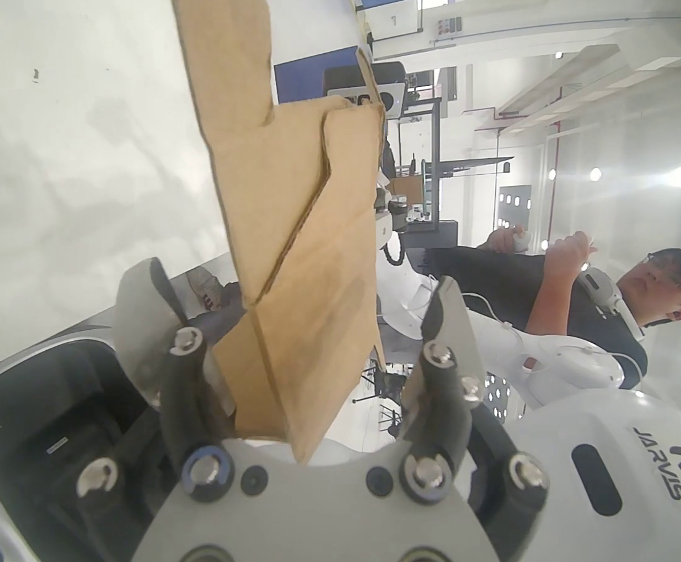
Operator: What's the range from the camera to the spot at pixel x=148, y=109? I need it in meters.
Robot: 0.319 meters or so.
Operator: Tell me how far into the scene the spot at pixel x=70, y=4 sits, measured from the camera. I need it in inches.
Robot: The spot at pixel x=70, y=4 sits about 8.8 inches away.
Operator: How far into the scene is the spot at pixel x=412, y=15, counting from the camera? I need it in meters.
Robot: 4.711 meters from the camera.
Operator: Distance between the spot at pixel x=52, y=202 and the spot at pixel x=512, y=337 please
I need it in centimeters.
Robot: Straight line: 62.6 centimeters.
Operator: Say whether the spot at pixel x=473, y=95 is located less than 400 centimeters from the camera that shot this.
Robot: nope
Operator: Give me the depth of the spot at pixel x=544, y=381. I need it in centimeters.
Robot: The depth is 47.5 centimeters.
